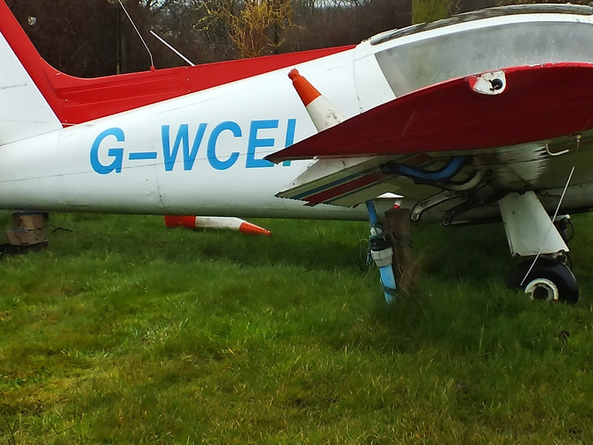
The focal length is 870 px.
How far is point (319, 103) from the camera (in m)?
4.51
